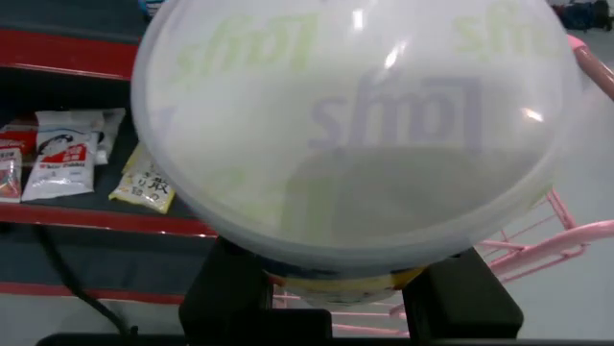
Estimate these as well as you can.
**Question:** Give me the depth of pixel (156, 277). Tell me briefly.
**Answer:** Close to 1008 mm.

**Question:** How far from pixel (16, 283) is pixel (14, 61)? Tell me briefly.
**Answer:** That's roughly 919 mm.

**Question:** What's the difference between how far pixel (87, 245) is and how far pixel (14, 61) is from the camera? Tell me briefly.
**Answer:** The gap is 668 mm.

